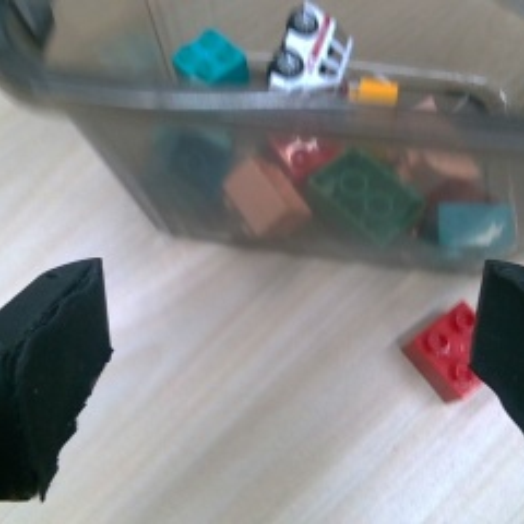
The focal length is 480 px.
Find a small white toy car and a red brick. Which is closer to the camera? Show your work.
Small white toy car: pixel (311, 44), depth ≈ 23.8 cm
Red brick: pixel (444, 350), depth ≈ 20.0 cm
Comparison: 20.0 < 23.8
Answer: red brick
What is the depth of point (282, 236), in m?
0.221
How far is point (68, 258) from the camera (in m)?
0.249
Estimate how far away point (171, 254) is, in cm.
24.7
